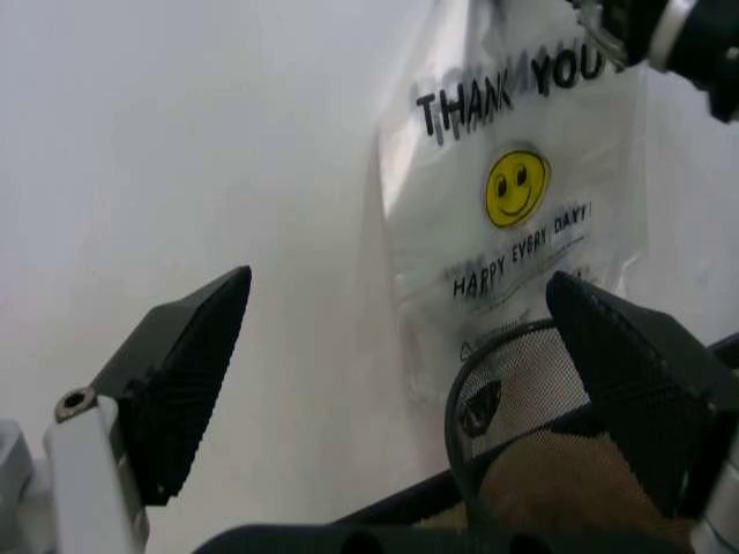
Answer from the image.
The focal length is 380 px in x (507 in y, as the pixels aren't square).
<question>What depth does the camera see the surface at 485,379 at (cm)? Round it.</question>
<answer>44 cm</answer>
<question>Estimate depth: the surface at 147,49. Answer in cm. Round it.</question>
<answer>34 cm</answer>
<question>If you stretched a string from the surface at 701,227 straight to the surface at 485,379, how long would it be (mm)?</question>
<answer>391 mm</answer>
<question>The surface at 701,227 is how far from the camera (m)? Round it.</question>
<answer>0.54 m</answer>
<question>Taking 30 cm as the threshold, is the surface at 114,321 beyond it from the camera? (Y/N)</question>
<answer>Y</answer>
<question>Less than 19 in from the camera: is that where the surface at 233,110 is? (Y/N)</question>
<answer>Y</answer>
